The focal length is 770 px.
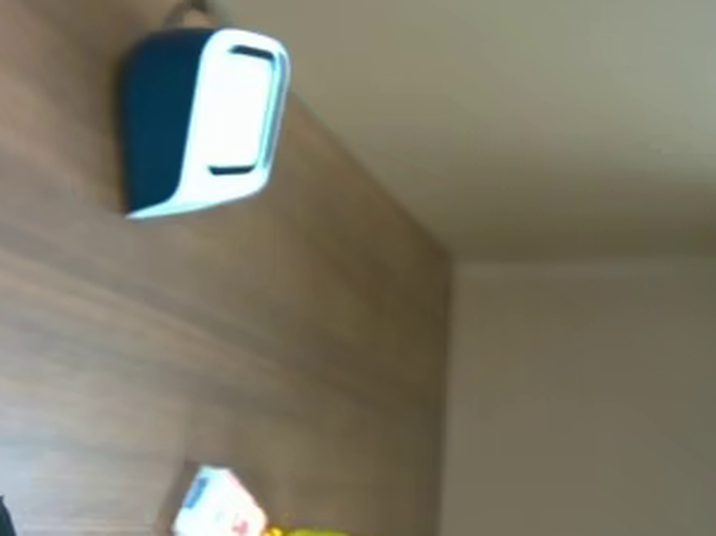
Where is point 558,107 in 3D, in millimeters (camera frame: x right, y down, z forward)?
(182, -145, 676)

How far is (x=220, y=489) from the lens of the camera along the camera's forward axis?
569mm

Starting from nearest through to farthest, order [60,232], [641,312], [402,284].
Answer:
1. [60,232]
2. [402,284]
3. [641,312]

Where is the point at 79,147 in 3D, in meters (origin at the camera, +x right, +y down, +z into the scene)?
(-0.167, -0.073, 0.485)

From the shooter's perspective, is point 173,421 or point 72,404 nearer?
point 72,404

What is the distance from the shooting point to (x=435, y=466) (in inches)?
40.87

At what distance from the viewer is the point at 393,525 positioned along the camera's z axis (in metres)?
0.902

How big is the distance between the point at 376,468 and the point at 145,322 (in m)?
0.416

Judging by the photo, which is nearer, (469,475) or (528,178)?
(528,178)

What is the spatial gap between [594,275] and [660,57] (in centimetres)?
52.7

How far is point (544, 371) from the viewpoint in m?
1.059

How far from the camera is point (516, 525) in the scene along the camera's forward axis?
1.014 metres

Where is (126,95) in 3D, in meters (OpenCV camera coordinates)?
(-0.145, -0.110, 0.504)

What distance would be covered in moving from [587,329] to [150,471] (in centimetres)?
69.4

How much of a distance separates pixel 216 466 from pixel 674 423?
640 mm

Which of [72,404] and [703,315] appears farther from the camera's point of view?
[703,315]

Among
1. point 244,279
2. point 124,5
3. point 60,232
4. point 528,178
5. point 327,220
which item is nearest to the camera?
point 60,232

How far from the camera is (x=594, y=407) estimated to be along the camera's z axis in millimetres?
1016

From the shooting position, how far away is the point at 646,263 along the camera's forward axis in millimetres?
1035

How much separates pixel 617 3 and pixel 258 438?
0.441m

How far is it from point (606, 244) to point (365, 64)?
497 mm

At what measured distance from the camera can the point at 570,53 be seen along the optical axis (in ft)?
1.938

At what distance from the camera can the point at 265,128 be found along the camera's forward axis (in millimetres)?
537
